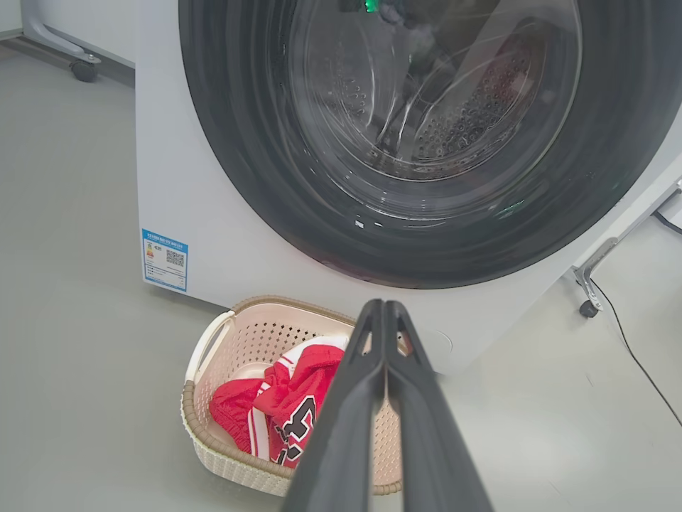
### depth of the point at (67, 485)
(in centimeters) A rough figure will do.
It's about 36 cm away.

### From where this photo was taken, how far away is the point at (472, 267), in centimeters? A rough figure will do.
About 43 cm.

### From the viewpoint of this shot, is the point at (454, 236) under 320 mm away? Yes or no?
No

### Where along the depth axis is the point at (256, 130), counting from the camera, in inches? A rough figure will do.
16 in or so.

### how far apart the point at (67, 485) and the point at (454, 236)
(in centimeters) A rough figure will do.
Just about 50 cm.

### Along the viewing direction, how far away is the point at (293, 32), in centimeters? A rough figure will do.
Maybe 36 cm.

